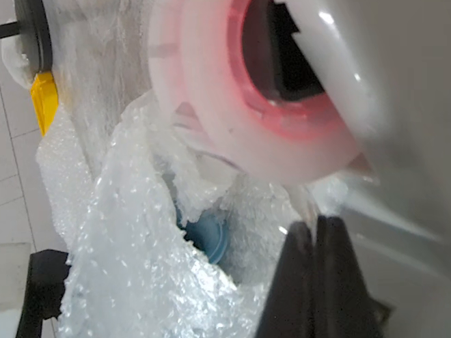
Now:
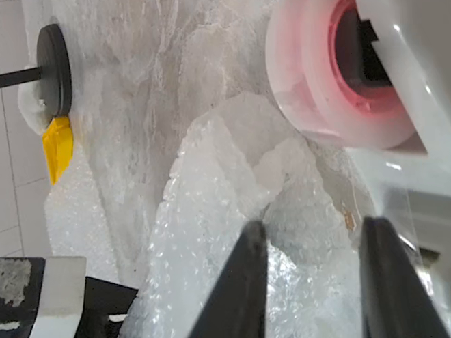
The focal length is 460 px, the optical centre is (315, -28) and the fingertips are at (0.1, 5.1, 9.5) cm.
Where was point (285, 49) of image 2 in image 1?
[174, 45]
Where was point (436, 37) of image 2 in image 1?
[381, 28]
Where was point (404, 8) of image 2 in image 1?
out of view
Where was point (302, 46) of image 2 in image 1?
[183, 47]
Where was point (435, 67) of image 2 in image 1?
[379, 74]
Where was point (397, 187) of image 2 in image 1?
[346, 207]
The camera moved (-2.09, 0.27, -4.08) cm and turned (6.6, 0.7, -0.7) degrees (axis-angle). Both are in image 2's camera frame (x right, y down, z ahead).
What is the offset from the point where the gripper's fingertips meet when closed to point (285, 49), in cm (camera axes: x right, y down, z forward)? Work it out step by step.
Match in image 1: (174, 45)
Lens distortion: small
With the camera's turn undone = (174, 45) rotated by (-6.6, -0.7, 0.7) degrees = (163, 99)
Shift in x = 163 - 285 = -122 px
Pixels from centre = 163 - 315 = -152 px
Depth = (focal length * move right - pixels from centre * move ahead) / shift = (460 * (-2.09) - (-152) * (-4.08)) / (-122) = (-961.4 - 620.16) / (-122) = -1581.56 / (-122) = 13.0 cm
Right of the camera ≈ -0.9 cm
Down from the camera ≈ 2.0 cm
Offset = (right, down, depth) - fingertips = (-0.9, 2.0, 13.0) - (0.1, 5.1, 9.5) = (-1.0, -3.1, 3.5) cm
Between the fingers? no
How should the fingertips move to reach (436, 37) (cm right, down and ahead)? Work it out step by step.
Match in image 1: (381, 28)
Lens distortion: small
With the camera's turn undone = (381, 28) rotated by (-6.6, -0.7, 0.7) degrees = (376, 83)
Shift in x = 376 - 436 = -60 px
Pixels from centre = 376 - 315 = 61 px
Depth = (focal length * move right - pixels from centre * move ahead) / shift = (460 * (-2.09) - 61 * (-4.08)) / (-60) = (-961.4 - (-248.88)) / (-60) = -712.52 / (-60) = 11.9 cm
Right of the camera = (x - centre x) * depth / focal length = (436 - 315) * 11.9 / 460 = 3.1 cm
Down from the camera = (y - centre y) * depth / focal length = (37 - (-28)) * 11.9 / 460 = 1.7 cm
Offset = (right, down, depth) - fingertips = (3.1, 1.7, 11.9) - (0.1, 5.1, 9.5) = (3.0, -3.4, 2.4) cm
Between the fingers? no
